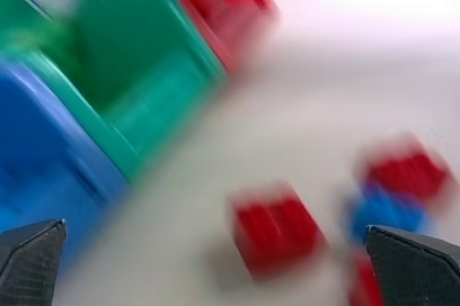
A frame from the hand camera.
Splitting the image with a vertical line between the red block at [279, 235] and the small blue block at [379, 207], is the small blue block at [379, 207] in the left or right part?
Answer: Right.
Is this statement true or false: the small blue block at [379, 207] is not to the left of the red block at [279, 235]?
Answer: True.
